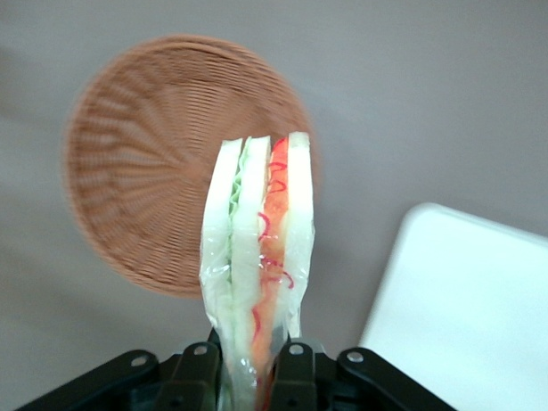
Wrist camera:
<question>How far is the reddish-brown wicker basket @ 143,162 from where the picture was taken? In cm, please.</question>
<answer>The depth is 44 centimetres.</answer>
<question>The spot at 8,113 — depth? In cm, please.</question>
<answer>It's about 46 centimetres away.</answer>
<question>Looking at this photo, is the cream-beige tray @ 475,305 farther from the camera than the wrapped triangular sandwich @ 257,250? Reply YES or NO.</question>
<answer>YES</answer>
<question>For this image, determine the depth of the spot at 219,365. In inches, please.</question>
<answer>5 inches from the camera.</answer>
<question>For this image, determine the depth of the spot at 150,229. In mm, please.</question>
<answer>I'd say 443 millimetres.</answer>
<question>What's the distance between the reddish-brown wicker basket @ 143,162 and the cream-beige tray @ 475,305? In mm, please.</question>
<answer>Approximately 457 millimetres.</answer>
